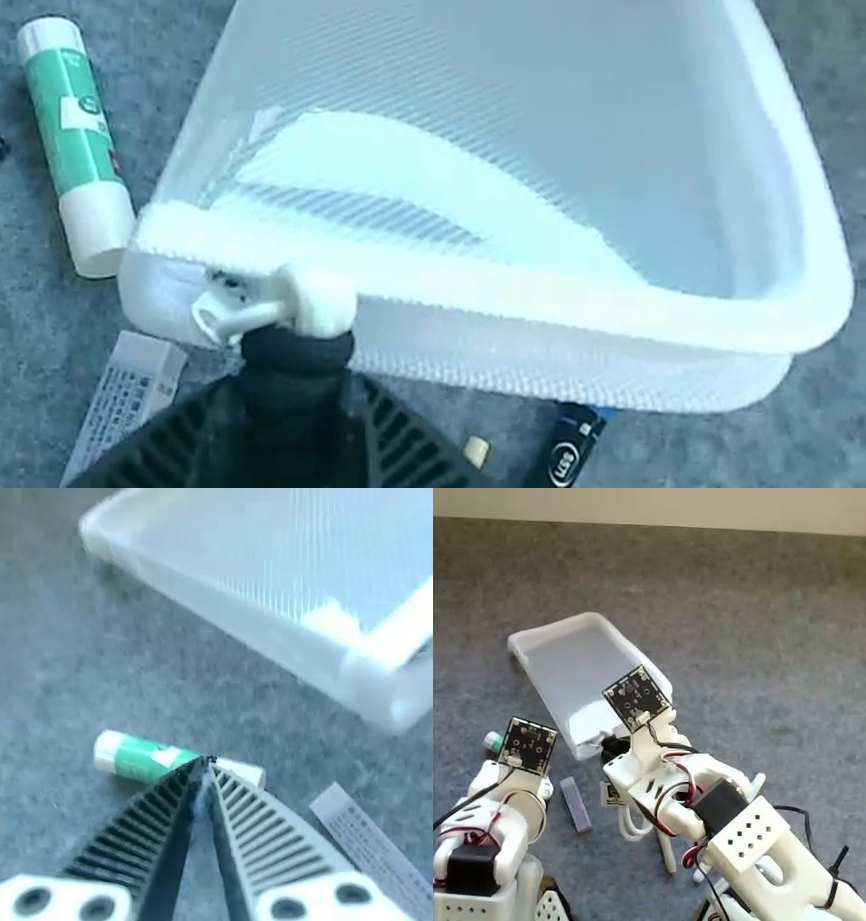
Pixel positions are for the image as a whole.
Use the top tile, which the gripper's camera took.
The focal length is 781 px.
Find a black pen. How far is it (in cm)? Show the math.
Location: (564, 465)
Opposite edges: (538, 455), (578, 475)
Size in the image = sqrt((578 - 538)^2 + (475 - 455)^2) = 45 px
Actual size: about 1.1 cm
Depth = focal length * actual size / size in the image = 781 * 1.1 / 45 = 19.1 cm
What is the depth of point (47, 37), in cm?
24.1
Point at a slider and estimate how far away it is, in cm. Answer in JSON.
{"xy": [287, 296], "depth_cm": 12.0}
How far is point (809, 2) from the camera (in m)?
0.253
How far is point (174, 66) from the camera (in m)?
0.255
